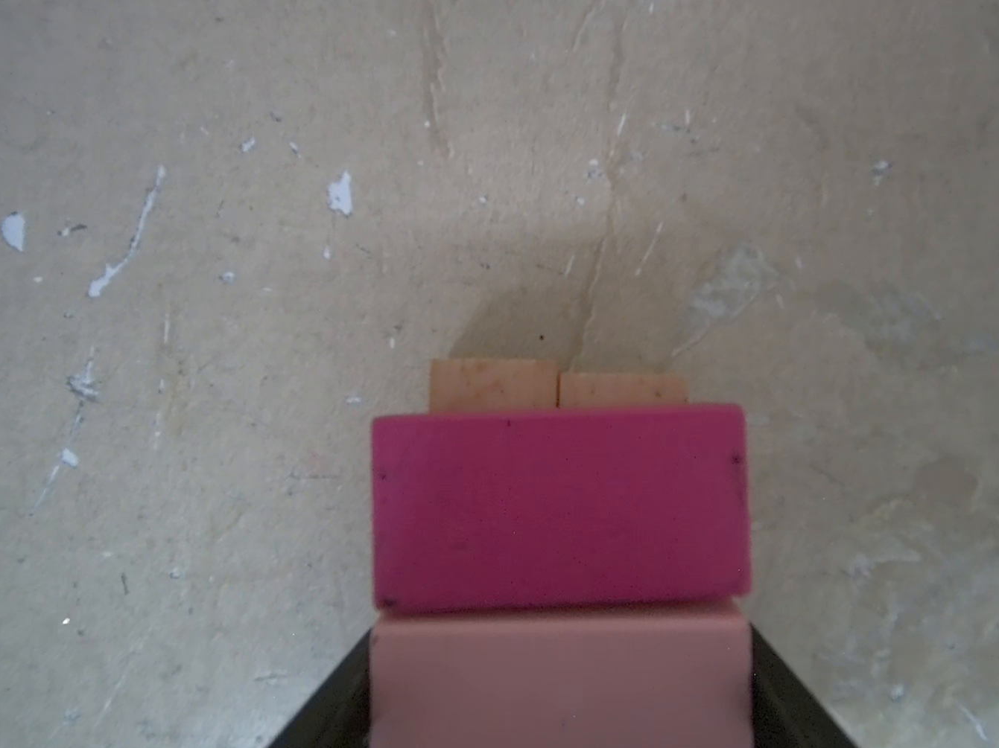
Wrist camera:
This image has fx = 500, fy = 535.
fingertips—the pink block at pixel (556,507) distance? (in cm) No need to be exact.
approx 3 centimetres
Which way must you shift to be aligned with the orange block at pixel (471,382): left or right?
The answer is left.
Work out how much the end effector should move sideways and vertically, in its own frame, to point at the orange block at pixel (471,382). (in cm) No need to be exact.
The gripper should go 1 centimetre to the left and 4 centimetres up.
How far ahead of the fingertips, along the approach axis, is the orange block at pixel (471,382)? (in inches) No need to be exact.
The orange block at pixel (471,382): 1 inch.
